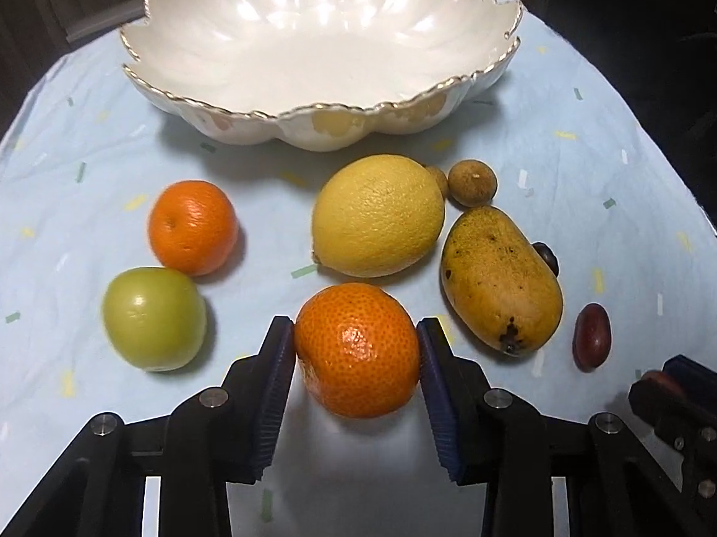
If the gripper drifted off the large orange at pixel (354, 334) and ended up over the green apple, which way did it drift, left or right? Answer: left
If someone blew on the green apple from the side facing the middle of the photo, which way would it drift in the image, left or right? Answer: left
